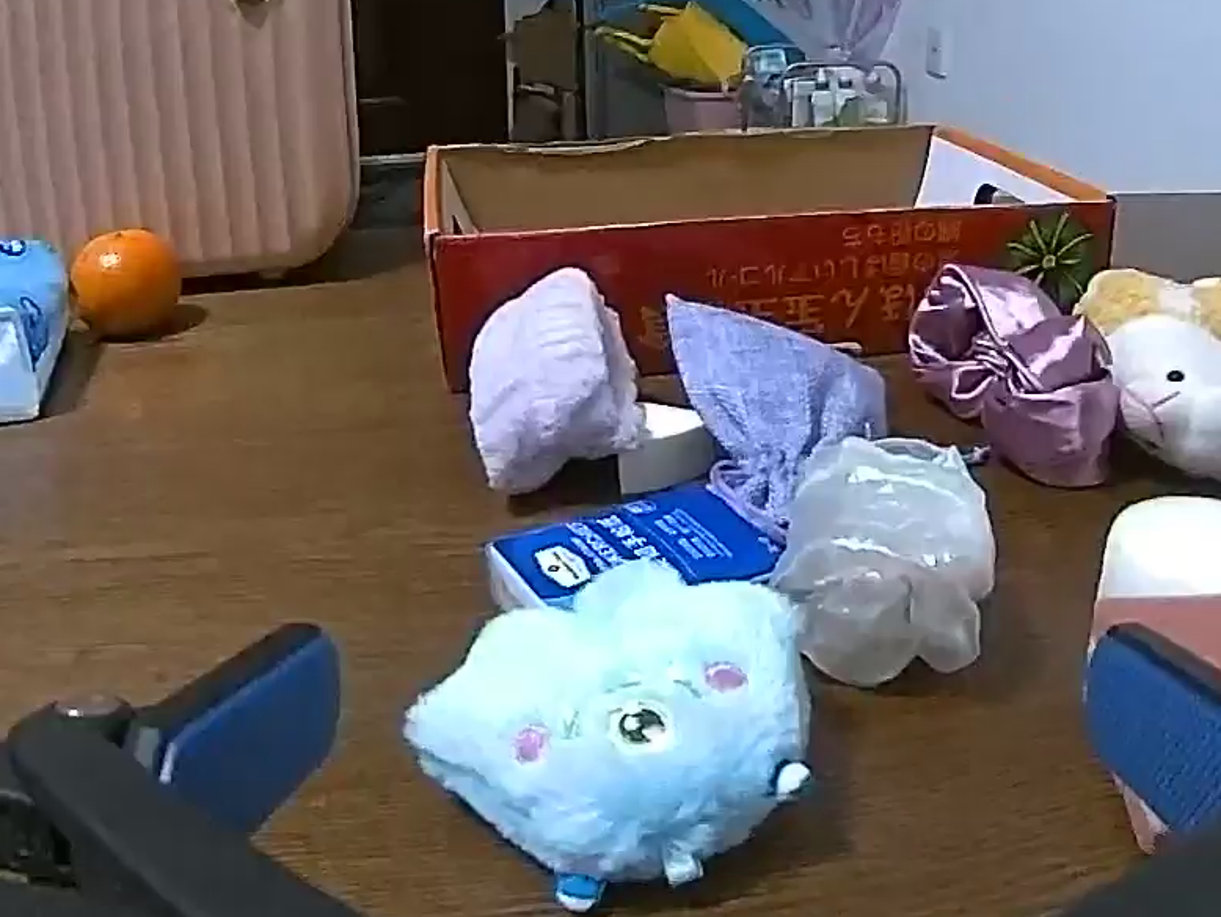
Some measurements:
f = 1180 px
To slide the red cardboard box at [815, 230] toward the centre of the photo, which side of it should you push on, left or right?
A) right
B) left
A
Where, right or left, would the plastic bag at [884, 570] be in a top-bottom flipped copy of the picture?
A) right
B) left
A
